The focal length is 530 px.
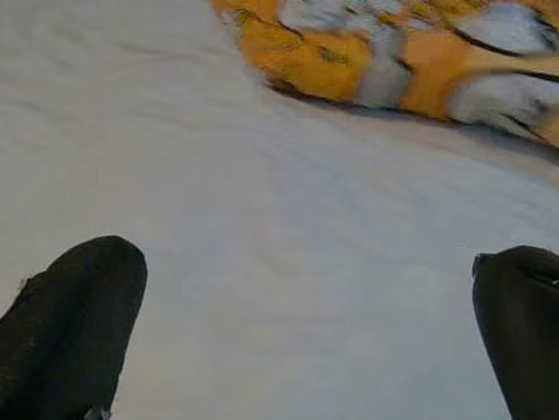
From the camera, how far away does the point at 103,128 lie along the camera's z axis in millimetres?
510

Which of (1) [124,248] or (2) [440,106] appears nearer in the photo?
(1) [124,248]

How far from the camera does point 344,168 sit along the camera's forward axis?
428 mm

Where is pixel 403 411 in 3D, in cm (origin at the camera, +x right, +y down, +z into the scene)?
(6.1, 9.9, 25.5)

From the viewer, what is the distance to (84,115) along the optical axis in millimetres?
537

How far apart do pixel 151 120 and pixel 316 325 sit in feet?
1.01

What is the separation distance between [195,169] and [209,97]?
14.3cm

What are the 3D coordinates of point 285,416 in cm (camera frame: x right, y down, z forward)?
(0.3, 10.1, 25.2)

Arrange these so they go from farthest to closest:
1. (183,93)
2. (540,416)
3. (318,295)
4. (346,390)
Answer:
(183,93), (318,295), (346,390), (540,416)

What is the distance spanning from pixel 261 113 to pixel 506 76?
21.9 centimetres

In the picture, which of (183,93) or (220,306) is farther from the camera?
(183,93)

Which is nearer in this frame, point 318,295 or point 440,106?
point 318,295

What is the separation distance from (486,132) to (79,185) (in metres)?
0.35

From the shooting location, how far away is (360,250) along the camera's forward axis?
346mm

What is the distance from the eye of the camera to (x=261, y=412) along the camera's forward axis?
254mm

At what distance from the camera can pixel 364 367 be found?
0.27m

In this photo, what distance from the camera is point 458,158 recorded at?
434 mm

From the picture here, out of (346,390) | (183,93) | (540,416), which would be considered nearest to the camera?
(540,416)

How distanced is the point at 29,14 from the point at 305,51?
554 millimetres

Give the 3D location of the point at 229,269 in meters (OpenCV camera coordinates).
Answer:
(-0.032, 0.038, 0.333)

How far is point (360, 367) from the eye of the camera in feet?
0.89

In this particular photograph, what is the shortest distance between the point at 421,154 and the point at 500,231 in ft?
0.35

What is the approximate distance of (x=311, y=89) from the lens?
20.51 inches
